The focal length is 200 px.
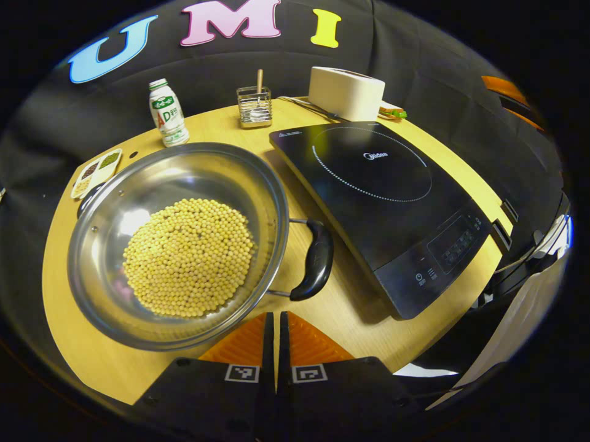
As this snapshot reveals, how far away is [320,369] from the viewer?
0.061 meters

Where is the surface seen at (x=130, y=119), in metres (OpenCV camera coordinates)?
(-0.519, -0.388, 0.383)

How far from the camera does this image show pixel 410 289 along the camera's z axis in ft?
0.523

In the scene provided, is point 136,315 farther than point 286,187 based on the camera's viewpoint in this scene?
No

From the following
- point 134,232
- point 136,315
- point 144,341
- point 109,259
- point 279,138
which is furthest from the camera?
point 279,138

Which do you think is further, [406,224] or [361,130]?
[361,130]

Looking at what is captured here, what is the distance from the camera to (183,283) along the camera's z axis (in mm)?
183

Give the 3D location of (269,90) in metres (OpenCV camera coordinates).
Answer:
(-0.047, -0.336, 0.349)

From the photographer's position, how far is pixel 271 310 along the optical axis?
0.604ft

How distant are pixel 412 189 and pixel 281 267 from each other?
8.16 inches

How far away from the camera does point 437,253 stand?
18.1 centimetres

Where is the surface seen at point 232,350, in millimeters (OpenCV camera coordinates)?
(-31, 78, 79)

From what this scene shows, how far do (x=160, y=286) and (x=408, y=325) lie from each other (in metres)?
0.298

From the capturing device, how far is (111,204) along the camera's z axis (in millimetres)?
184

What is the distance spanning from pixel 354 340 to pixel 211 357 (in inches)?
6.31

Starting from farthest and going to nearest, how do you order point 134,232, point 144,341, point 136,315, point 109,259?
point 134,232 → point 109,259 → point 136,315 → point 144,341

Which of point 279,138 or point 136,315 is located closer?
point 136,315

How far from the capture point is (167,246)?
20.7 cm

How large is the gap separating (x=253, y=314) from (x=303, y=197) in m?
0.185

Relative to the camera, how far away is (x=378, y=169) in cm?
25.0

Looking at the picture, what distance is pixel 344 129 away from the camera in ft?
1.009

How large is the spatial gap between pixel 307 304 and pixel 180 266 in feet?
0.499

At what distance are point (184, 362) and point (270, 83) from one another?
718mm
